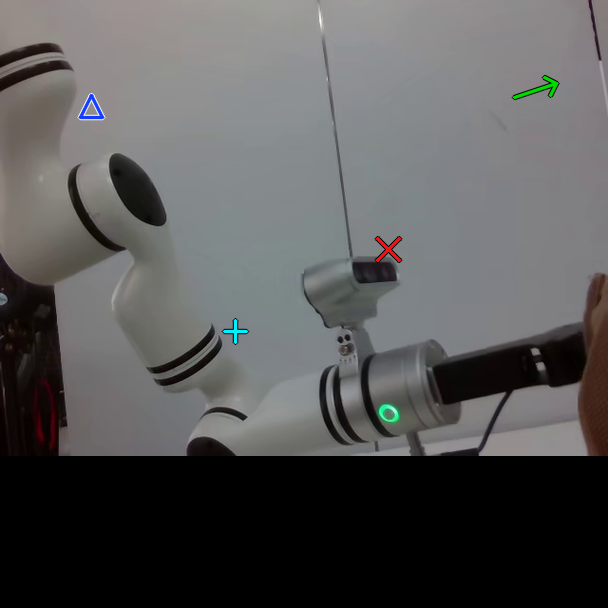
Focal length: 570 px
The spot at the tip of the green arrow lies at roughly 0.839 meters from the camera.
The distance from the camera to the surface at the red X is 0.798 meters.
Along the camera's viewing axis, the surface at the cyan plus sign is 0.770 meters out.
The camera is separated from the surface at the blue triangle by 0.772 meters.
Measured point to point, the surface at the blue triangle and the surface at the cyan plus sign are 0.355 meters apart.
